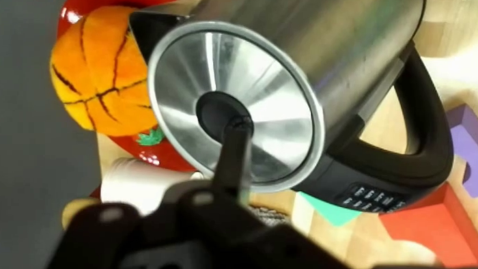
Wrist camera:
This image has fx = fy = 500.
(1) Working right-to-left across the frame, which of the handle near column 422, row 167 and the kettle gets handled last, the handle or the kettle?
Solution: The kettle
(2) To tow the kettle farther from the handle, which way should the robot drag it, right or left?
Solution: Left
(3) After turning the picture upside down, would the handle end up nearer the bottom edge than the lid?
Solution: No
